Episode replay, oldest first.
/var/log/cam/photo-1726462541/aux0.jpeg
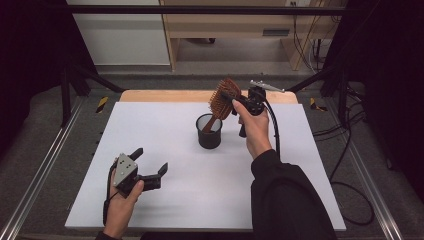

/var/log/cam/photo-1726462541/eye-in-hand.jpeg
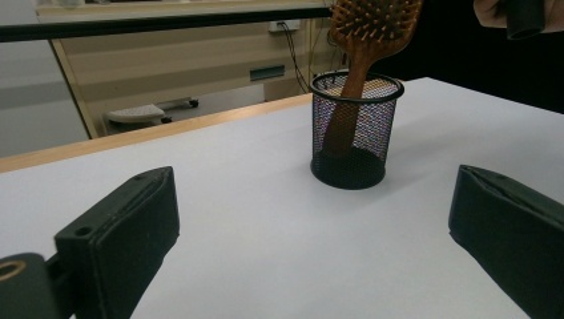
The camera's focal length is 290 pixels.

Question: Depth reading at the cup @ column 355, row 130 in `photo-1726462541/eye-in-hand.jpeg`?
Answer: 26.6 centimetres

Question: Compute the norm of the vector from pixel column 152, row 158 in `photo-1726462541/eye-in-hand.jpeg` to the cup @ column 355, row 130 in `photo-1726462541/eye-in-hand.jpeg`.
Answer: 24.5 centimetres

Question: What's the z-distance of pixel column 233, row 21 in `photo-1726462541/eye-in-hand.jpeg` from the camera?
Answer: 106.3 centimetres

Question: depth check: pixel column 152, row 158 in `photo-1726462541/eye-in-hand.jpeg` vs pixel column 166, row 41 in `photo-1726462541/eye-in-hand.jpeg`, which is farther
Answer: pixel column 166, row 41 in `photo-1726462541/eye-in-hand.jpeg`

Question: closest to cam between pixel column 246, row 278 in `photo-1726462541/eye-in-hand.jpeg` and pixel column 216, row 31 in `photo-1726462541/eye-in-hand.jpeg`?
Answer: pixel column 246, row 278 in `photo-1726462541/eye-in-hand.jpeg`

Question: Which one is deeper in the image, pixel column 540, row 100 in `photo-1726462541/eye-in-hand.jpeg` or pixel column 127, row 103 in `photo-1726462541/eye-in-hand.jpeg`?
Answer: pixel column 127, row 103 in `photo-1726462541/eye-in-hand.jpeg`

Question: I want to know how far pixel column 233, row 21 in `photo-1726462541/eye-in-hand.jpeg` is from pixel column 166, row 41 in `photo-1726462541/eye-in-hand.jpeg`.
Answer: 37.1 centimetres

